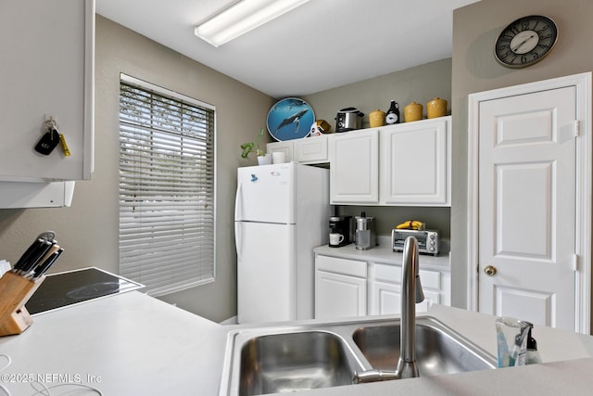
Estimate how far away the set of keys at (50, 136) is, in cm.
86.6
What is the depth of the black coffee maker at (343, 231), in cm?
283.0
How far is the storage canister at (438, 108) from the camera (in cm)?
238.9
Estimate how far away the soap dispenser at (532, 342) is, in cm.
59.0
